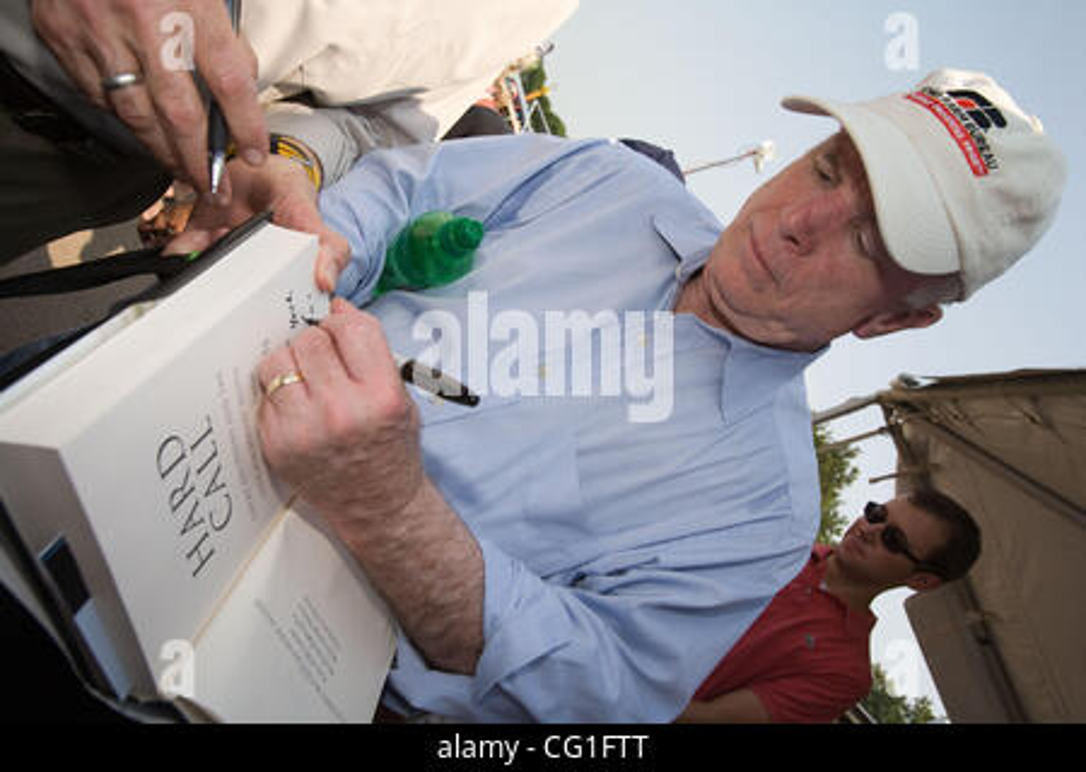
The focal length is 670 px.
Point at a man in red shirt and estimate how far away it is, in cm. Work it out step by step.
Location: (836, 616)
Endpoints: (689, 722), (959, 505)
Span in the image = sqrt((959 - 689)^2 + (722 - 505)^2) = 346 px
True span ≈ 54.9 cm
Depth = focal length * true span / span in the image = 670 * 54.9 / 346 = 106.3 cm
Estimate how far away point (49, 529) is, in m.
0.232
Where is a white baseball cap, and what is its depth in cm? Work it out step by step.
Location: (954, 174)
Endpoints: (790, 97), (1038, 240)
Span in the image = sqrt((1038 - 790)^2 + (240 - 97)^2) = 286 px
True span ≈ 21.2 cm
Depth = focal length * true span / span in the image = 670 * 21.2 / 286 = 49.7 cm
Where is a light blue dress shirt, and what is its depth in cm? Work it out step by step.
Location: (577, 464)
Endpoints: (510, 141), (664, 720)
Span in the image = sqrt((664 - 510)^2 + (720 - 141)^2) = 599 px
True span ≈ 46.3 cm
Depth = focal length * true span / span in the image = 670 * 46.3 / 599 = 51.8 cm
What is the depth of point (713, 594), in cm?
48.6
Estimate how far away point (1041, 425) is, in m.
0.998
